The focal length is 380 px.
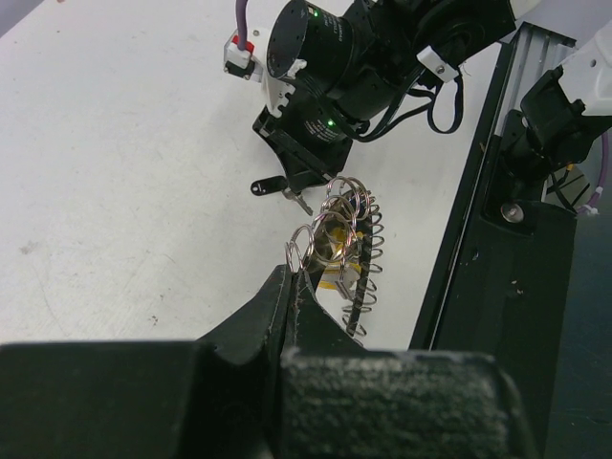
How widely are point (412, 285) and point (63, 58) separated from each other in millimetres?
587

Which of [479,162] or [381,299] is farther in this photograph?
[479,162]

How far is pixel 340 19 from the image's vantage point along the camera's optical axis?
11.22 inches

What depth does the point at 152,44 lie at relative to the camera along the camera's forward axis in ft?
1.869

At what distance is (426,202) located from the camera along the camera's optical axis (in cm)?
49.1

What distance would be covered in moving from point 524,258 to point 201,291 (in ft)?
1.295

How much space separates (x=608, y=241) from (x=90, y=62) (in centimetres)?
76.1

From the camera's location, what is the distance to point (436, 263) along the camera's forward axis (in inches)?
18.02

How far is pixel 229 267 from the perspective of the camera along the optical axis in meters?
0.436

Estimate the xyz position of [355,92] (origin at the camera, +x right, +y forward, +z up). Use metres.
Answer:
(0.041, 0.302, 0.114)

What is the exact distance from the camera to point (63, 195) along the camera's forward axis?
0.459 metres

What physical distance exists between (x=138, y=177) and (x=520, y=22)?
67.8cm

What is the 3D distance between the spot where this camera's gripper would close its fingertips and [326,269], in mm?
22

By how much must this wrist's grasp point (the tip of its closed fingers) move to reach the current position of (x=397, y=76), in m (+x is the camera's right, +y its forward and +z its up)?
(0.076, 0.135, 0.137)

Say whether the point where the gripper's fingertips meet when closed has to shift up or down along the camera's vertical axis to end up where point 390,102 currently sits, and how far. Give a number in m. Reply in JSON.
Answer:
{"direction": "up", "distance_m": 0.125}

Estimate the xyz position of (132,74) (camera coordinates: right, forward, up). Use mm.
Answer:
(-250, 544, 233)

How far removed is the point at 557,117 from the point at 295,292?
0.425 m

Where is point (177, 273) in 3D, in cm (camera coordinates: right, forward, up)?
(-14.5, 42.9, -4.5)

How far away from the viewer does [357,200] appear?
18.4 centimetres

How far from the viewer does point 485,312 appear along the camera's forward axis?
43.4 centimetres

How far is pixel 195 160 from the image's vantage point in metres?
0.492

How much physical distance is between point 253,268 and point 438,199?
256 millimetres

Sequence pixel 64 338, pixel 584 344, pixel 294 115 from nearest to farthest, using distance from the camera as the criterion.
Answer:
pixel 294 115, pixel 64 338, pixel 584 344

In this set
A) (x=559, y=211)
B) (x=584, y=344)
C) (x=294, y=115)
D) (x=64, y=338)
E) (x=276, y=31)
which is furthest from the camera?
(x=559, y=211)

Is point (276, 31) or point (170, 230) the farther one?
point (170, 230)

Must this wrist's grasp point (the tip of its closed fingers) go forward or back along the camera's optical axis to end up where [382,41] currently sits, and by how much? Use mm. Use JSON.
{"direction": "forward", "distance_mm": 118}

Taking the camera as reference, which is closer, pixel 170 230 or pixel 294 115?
pixel 294 115
